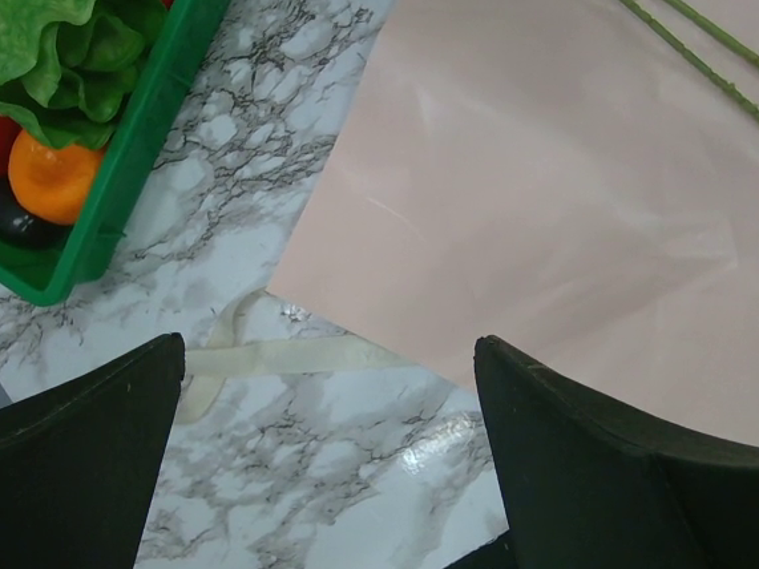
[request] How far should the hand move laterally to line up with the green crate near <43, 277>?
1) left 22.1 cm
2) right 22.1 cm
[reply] 1)
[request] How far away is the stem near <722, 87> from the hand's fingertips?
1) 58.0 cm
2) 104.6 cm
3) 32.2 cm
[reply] 3)
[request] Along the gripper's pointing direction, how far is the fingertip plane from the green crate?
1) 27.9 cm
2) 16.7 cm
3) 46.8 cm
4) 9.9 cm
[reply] 2)
